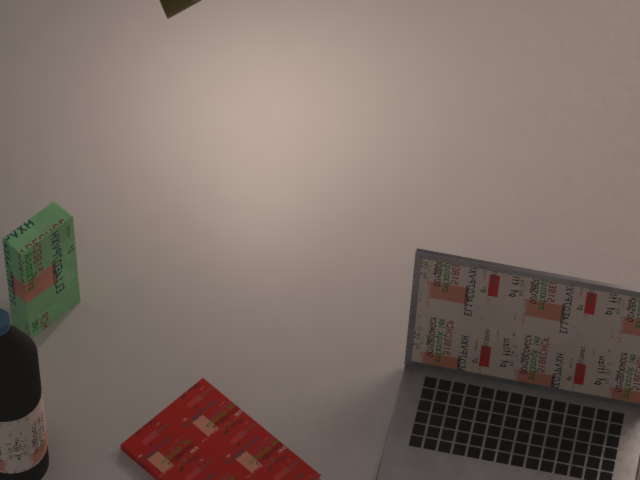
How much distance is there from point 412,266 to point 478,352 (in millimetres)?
208

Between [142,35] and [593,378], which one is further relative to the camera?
[142,35]

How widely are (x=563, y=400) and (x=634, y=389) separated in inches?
3.73

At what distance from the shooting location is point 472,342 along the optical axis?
385.6cm

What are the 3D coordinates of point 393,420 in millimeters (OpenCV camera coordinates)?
(95, 233, 3853)

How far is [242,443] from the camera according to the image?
3829mm

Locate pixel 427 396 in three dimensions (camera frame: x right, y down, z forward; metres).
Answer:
(0.140, 0.203, 3.875)

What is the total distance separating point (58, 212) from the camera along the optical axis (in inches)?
151.02

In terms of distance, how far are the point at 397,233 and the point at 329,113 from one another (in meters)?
0.232

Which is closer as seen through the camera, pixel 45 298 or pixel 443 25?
pixel 45 298

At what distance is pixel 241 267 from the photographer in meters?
4.017

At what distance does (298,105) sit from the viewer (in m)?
4.194

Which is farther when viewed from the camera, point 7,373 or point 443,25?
point 443,25

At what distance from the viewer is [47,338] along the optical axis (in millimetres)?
3941

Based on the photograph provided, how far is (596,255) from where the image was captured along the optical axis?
13.244 ft

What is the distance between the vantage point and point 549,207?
13.407 ft

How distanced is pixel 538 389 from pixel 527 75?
552 millimetres
